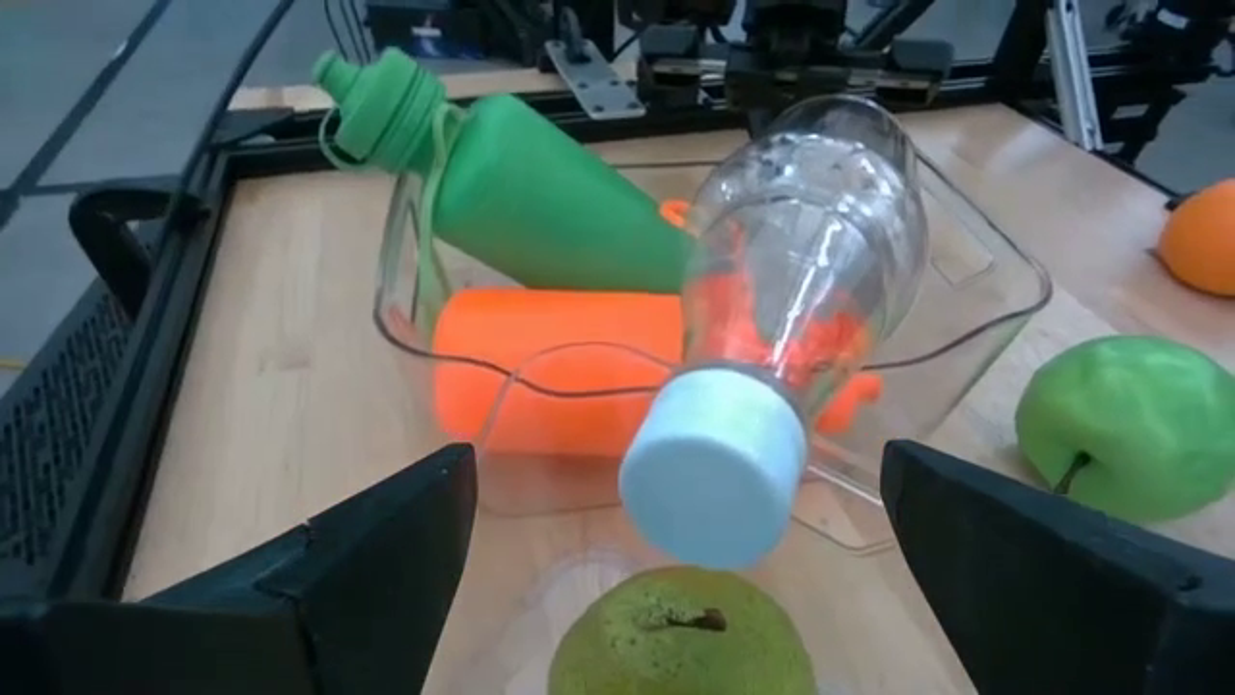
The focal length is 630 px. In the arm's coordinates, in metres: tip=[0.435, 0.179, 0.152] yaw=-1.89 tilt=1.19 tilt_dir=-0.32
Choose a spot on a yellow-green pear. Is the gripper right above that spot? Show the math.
Yellow-green pear: pixel (674, 634)
Spot straight below the gripper: (680, 463)
Offset right in the image ~ 0.003 m
Offset up in the image ~ -0.002 m
Image right, in the arm's axes = (cos(yaw), sin(yaw)) = (cos(-1.89), sin(-1.89)) = (-0.314, -0.949)
Image up, in the arm's axes = (-sin(yaw), cos(yaw)) = (0.949, -0.314)
Move = offset right * image right + offset up * image up = 0.003 * (-0.314, -0.949) + (-0.002) * (0.949, -0.314) = (-0.003, -0.002) m
Target = tip + move = (0.435, 0.179) + (-0.003, -0.002) = (0.432, 0.177) m
Distance to move = sqrt((-0.003)**2 + (-0.002)**2) = 0.004 m
Lined up (within 0.02 m)? 0.004 < 0.02, so yes
